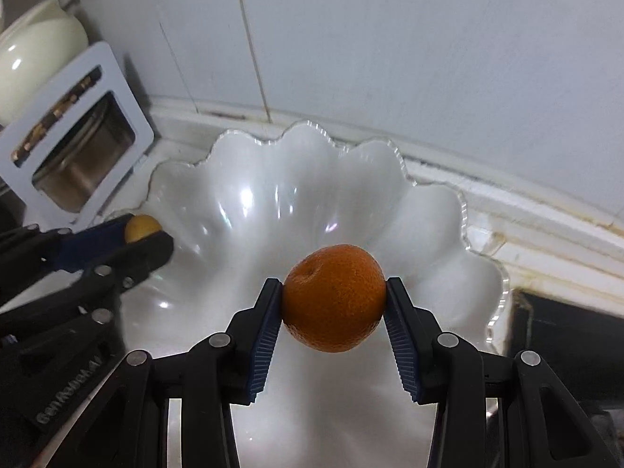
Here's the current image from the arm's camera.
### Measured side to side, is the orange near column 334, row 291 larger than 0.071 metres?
Nope

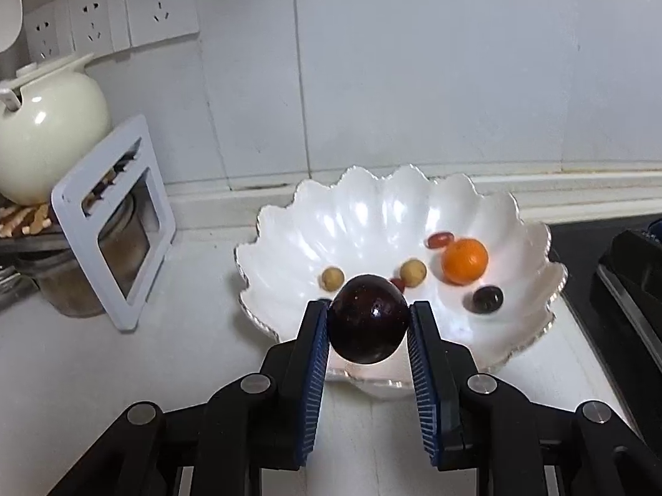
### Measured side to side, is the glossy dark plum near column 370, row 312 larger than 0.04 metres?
Nope

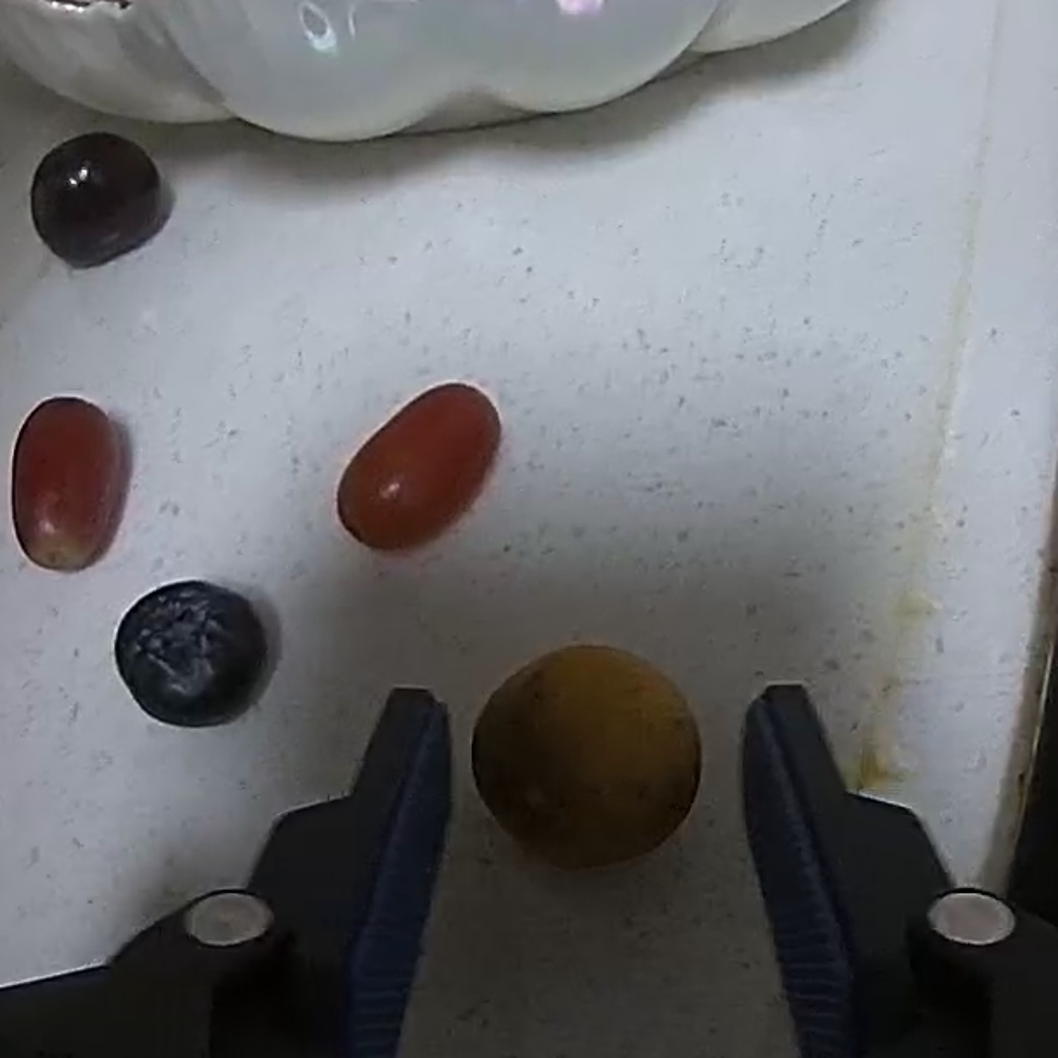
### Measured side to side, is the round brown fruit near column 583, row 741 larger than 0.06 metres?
Nope

